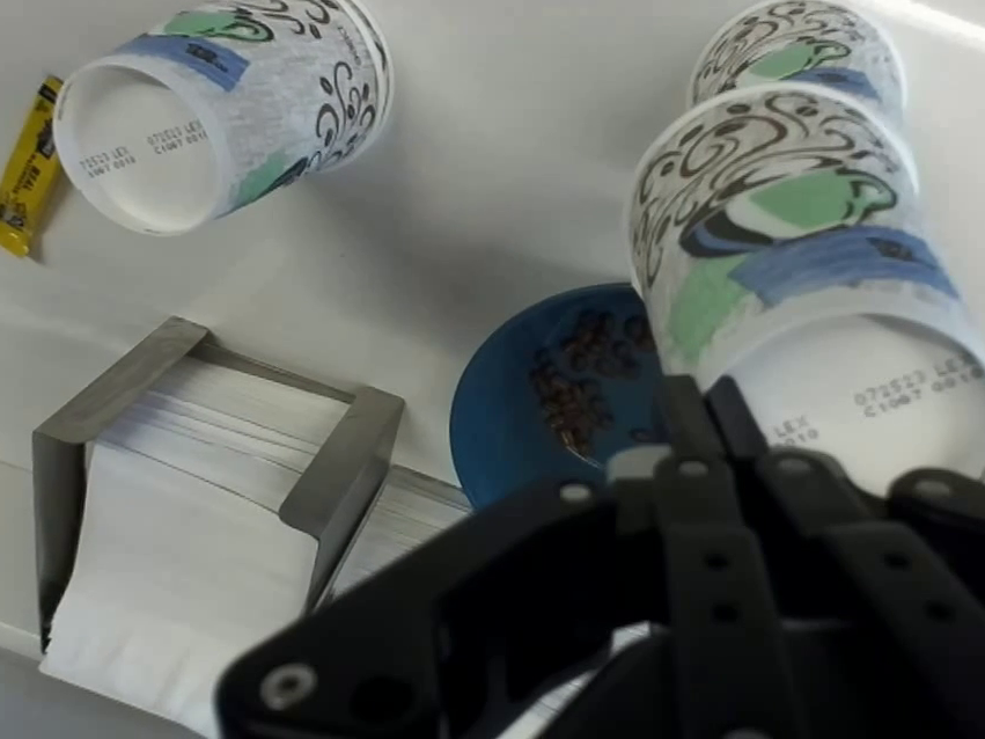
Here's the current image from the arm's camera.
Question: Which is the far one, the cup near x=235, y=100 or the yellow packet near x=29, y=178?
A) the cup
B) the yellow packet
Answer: B

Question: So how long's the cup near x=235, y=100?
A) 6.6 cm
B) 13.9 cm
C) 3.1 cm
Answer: B

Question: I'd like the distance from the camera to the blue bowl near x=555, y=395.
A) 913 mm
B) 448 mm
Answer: B

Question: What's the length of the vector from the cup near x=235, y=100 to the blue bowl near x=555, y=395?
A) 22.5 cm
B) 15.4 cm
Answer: A

